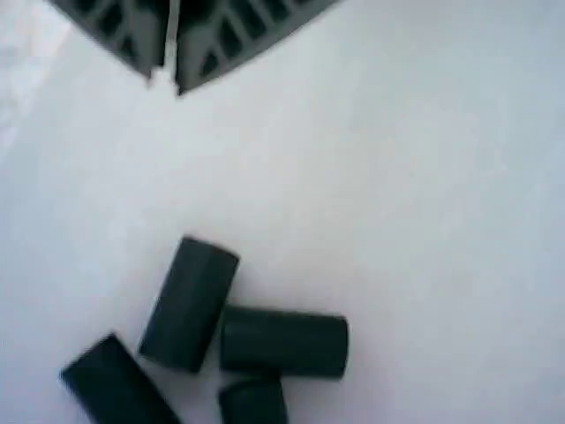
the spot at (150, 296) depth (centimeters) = 27.5
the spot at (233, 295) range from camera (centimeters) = 27.6
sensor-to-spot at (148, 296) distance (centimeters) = 27.5
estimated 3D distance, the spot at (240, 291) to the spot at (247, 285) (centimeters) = 0.6
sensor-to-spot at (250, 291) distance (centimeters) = 27.6
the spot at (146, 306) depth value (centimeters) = 27.5
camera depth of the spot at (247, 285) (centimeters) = 27.6
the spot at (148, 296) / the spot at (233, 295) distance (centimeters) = 5.8
